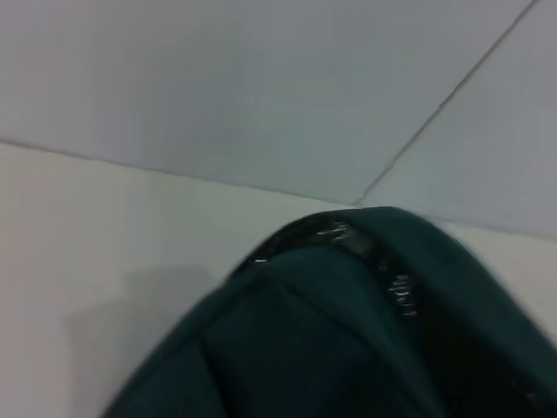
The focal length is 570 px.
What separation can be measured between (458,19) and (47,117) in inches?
11.01

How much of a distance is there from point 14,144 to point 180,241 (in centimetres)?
13.3

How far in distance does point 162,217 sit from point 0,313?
0.13 metres

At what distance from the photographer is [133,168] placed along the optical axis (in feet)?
1.45

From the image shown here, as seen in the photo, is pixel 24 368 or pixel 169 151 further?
pixel 169 151

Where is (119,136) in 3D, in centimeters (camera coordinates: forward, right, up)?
(41.4, -11.4, 5.2)

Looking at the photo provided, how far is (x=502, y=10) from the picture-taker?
1.261 ft

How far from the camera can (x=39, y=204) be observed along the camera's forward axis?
38.3cm

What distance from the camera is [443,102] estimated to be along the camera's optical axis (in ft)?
1.46

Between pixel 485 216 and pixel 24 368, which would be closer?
pixel 24 368

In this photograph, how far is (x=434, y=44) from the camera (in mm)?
397

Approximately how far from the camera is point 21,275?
1.139ft

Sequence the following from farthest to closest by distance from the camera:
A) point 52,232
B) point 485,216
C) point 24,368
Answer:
point 485,216, point 52,232, point 24,368

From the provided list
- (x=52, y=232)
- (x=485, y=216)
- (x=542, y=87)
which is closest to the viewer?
(x=52, y=232)

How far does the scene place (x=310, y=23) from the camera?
36.5 centimetres

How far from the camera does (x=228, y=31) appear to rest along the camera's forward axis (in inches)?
14.07

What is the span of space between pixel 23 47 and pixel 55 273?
138mm

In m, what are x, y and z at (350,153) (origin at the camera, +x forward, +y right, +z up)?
(0.472, 0.059, 0.045)

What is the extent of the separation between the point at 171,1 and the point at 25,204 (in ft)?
0.53

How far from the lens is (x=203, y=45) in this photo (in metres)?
0.36

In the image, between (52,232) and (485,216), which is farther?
(485,216)

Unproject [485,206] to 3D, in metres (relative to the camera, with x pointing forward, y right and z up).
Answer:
(0.576, 0.204, 0.002)

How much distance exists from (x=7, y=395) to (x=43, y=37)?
20.3cm
